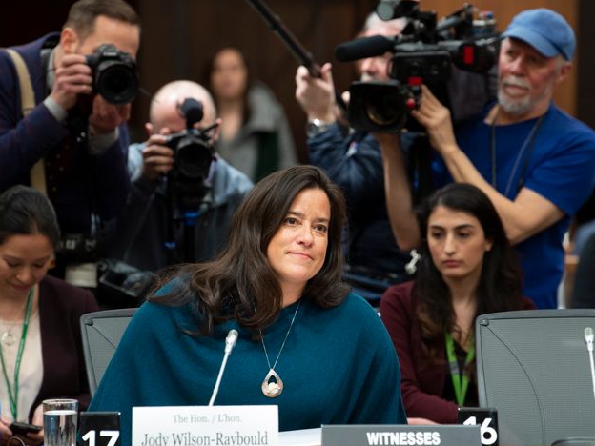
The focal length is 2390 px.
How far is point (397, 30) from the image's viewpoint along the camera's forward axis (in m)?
8.34

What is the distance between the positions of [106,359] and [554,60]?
7.80 feet

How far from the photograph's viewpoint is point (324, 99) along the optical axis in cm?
823

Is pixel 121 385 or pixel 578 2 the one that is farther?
pixel 578 2

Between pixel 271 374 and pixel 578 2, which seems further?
pixel 578 2

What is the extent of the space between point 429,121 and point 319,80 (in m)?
0.64

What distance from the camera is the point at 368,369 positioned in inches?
223

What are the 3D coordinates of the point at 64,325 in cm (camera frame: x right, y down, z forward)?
(-70, 31, 715)

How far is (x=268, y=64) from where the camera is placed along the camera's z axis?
14.3 metres

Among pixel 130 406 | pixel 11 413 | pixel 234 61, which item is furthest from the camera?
pixel 234 61

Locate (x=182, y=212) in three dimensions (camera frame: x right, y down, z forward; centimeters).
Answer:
(-38, -4, 791)

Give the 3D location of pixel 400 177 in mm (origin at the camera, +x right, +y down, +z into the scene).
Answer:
(333, -147, 7752)

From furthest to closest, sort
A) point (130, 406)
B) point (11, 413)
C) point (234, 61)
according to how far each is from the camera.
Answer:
point (234, 61)
point (11, 413)
point (130, 406)

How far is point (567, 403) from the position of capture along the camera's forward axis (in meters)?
6.07

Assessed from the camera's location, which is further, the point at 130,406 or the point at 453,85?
the point at 453,85

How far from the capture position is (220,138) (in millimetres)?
12622

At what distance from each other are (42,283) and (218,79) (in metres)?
5.46

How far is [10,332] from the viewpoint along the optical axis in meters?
7.08

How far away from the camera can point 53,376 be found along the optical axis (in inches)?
274

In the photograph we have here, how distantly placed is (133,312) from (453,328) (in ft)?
4.59

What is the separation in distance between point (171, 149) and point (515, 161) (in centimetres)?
113

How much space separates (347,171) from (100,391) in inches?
107

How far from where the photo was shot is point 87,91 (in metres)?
7.19
